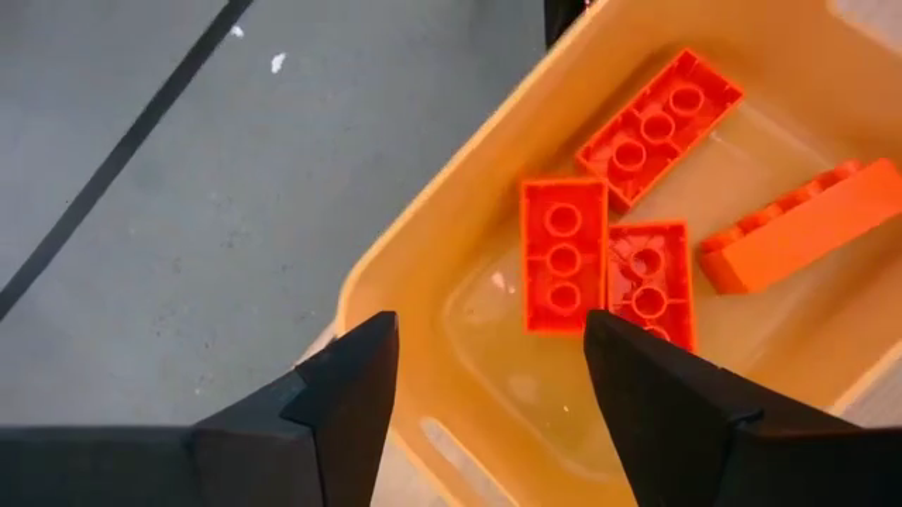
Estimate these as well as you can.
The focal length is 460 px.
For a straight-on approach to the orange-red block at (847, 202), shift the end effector 12 cm to the right and 2 cm up.
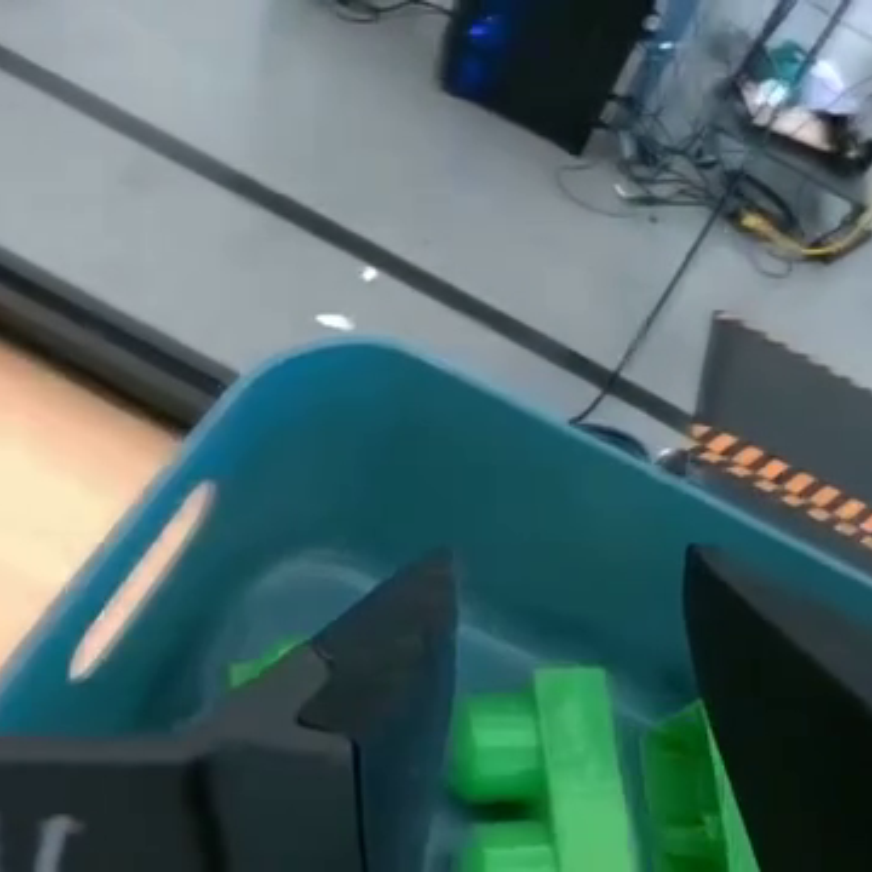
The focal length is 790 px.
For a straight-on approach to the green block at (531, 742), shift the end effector 0 cm to the left and 8 cm down.
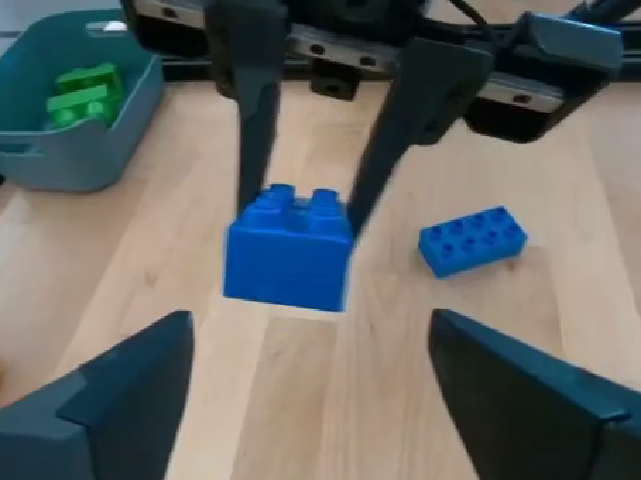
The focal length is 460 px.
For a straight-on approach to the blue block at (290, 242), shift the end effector 1 cm to the left and 2 cm up.
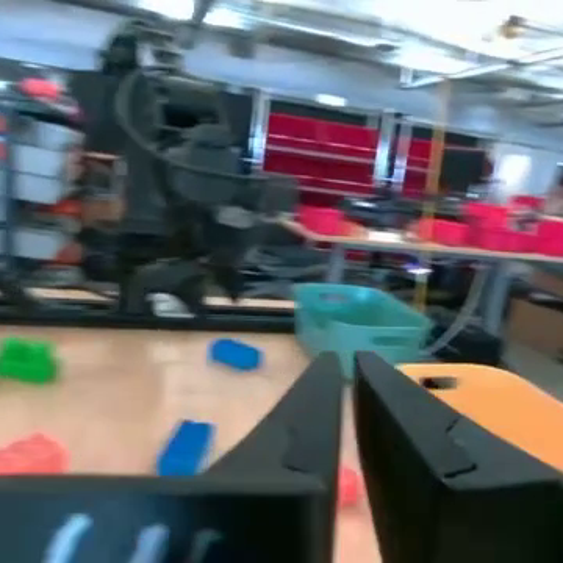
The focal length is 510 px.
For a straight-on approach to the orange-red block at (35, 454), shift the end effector 21 cm to the left and 20 cm down.
